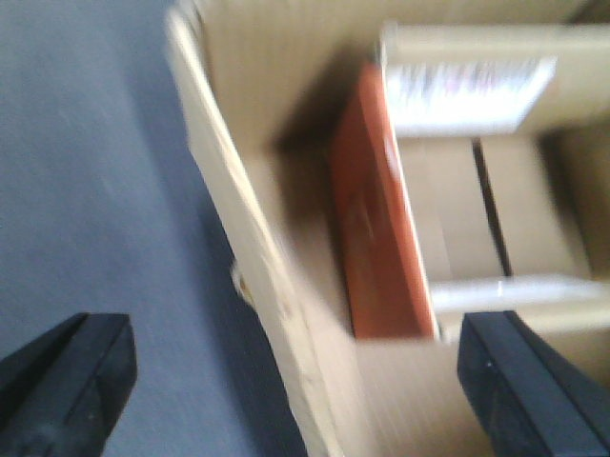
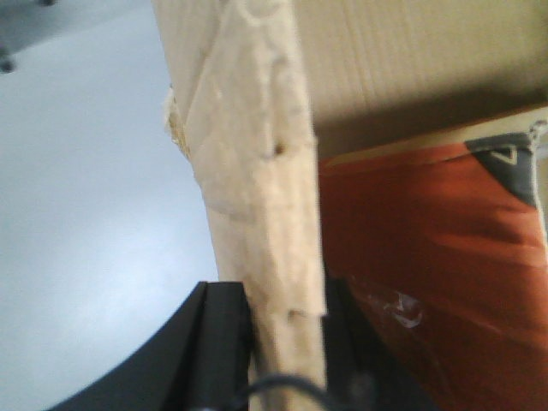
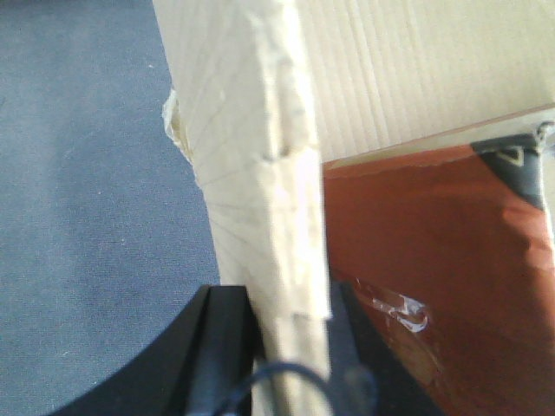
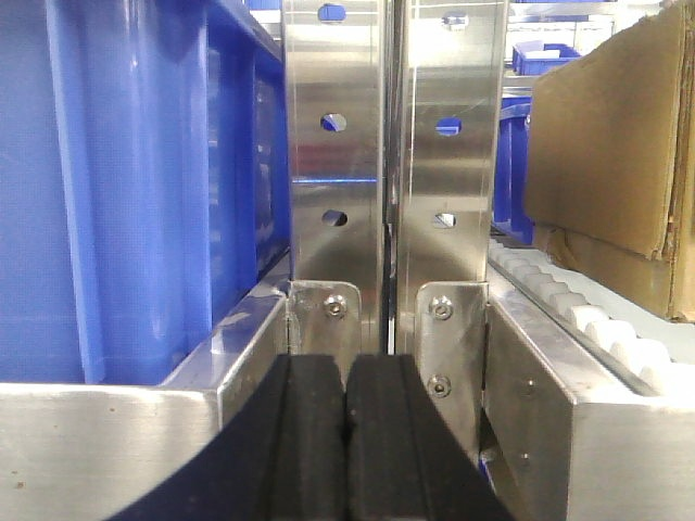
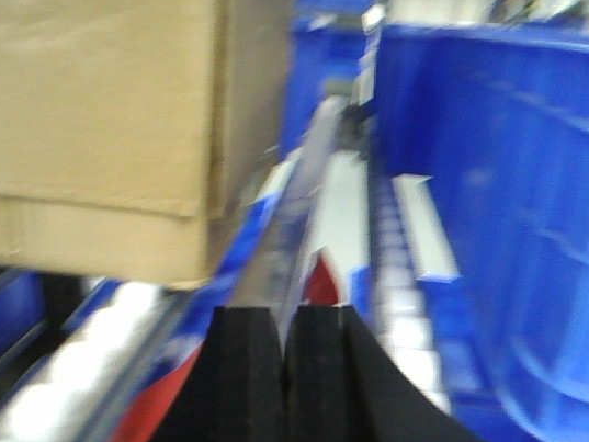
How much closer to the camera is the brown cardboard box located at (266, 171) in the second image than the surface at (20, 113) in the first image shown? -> 26.2 centimeters
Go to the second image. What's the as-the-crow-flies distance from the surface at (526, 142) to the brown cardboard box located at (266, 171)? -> approximately 11.6 centimeters
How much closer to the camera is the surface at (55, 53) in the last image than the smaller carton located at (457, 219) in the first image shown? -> 4.5 centimeters
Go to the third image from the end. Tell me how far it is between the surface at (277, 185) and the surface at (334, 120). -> approximately 19.1 centimeters
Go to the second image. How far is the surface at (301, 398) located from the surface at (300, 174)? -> approximately 4.2 centimeters
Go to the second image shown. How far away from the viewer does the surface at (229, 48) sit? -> approximately 9.6 centimeters
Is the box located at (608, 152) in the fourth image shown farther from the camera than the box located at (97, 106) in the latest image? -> yes
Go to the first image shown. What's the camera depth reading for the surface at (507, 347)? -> approximately 8.8 centimeters
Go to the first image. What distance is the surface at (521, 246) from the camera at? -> approximately 34.9 centimeters
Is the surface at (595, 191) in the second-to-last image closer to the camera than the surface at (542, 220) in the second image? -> no
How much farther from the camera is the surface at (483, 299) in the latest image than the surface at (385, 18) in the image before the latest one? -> 9.2 centimeters
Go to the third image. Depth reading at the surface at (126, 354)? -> approximately 44.8 centimeters
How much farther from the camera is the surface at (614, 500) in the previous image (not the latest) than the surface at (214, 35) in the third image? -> 8.2 centimeters
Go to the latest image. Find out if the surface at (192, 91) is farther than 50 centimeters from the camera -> no
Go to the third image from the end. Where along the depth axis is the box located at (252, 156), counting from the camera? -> approximately 8.6 centimeters
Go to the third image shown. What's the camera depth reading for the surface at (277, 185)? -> approximately 7.7 centimeters
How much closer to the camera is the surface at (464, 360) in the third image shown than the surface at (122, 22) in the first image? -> 21.9 centimeters
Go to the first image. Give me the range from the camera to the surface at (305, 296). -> approximately 32.6 centimeters
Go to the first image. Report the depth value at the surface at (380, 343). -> approximately 31.9 centimeters
